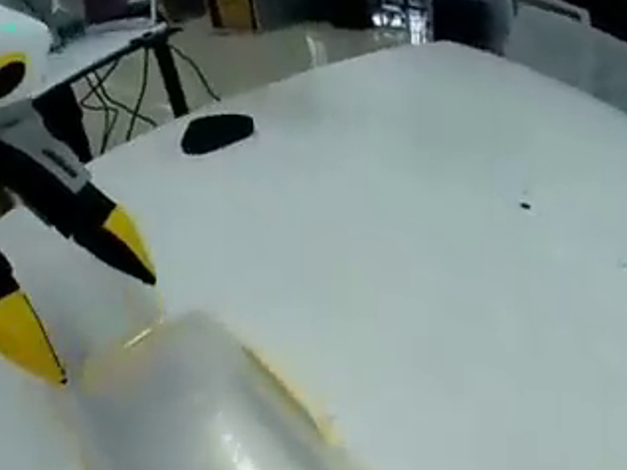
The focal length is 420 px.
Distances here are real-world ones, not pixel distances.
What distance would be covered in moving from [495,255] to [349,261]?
0.14 metres

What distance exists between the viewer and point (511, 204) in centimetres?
41.5

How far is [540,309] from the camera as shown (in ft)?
1.01

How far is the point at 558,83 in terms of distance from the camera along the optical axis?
0.78 metres

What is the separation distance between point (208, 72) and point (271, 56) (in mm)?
578

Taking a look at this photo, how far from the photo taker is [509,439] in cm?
22.5

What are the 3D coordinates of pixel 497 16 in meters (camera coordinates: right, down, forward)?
(1.695, -2.078, 3.168)

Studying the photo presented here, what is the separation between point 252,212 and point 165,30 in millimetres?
441

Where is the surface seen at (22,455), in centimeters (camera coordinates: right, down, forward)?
(-21.7, 15.5, 22.1)

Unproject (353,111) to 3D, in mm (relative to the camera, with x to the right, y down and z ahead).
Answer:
(61, -186, 601)

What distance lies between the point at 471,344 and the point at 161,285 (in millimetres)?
262

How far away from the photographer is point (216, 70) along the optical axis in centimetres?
330.5

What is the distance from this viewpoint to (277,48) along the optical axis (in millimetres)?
3696

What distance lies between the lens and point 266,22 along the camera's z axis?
4279mm

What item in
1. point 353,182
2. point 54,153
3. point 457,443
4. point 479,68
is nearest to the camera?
point 54,153

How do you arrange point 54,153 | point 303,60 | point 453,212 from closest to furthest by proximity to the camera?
point 54,153 < point 453,212 < point 303,60

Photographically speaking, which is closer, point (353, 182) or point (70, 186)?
point (70, 186)

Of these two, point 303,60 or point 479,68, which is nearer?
point 479,68

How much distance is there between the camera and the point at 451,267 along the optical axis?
345mm

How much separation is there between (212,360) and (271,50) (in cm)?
385.8

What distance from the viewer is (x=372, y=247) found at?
368 millimetres

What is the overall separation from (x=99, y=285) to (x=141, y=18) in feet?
1.69

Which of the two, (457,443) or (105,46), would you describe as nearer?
(457,443)
